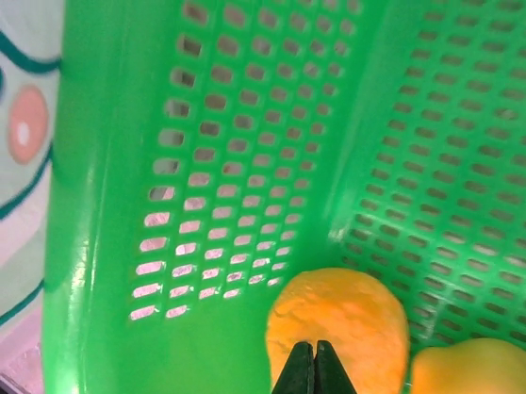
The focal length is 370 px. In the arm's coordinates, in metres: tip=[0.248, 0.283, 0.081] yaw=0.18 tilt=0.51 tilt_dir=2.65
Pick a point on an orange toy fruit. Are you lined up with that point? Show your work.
Orange toy fruit: pixel (342, 306)
Spot straight below the gripper: (351, 317)
Gap right in the picture ≈ -0.004 m
Gap up in the picture ≈ 0.003 m
Picture right, in the arm's axes = (cos(yaw), sin(yaw)) = (cos(0.18), sin(0.18)) = (0.984, 0.179)
Picture up, in the arm's axes = (-sin(yaw), cos(yaw)) = (-0.179, 0.984)
Move = gap right · picture right + gap up · picture up = -0.004 · (0.984, 0.179) + 0.003 · (-0.179, 0.984) = (-0.004, 0.002) m
New position = tip + move = (0.248, 0.283) + (-0.004, 0.002) = (0.244, 0.285) m
Length of the move = √((-0.004)² + 0.002²) = 0.004 m
Lined up (within 0.02 m)? 0.004 < 0.02, so yes
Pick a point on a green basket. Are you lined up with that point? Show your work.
Green basket: pixel (250, 143)
Spot straight below the gripper: (351, 317)
Gap right in the picture ≈ -0.030 m
Gap up in the picture ≈ 0.057 m
Picture right, in the arm's axes = (cos(yaw), sin(yaw)) = (cos(0.18), sin(0.18)) = (0.984, 0.179)
Picture up, in the arm's axes = (-sin(yaw), cos(yaw)) = (-0.179, 0.984)
Move = gap right · picture right + gap up · picture up = -0.030 · (0.984, 0.179) + 0.057 · (-0.179, 0.984) = (-0.040, 0.051) m
New position = tip + move = (0.248, 0.283) + (-0.040, 0.051) = (0.208, 0.334) m
Length of the move = √((-0.040)² + 0.051²) = 0.065 m
Lined up (within 0.02 m)? 0.065 ≥ 0.02, so no
